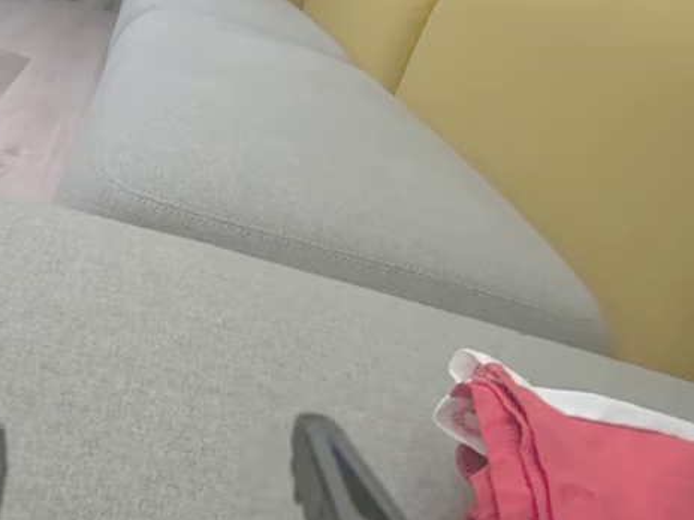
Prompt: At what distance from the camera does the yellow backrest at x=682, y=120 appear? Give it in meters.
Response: Around 0.912 meters

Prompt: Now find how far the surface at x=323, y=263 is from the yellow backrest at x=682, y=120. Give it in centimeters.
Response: Around 44.4 centimeters

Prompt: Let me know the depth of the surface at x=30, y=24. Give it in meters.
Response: Around 2.688 meters

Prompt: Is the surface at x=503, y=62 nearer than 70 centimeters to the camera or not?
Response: Nope

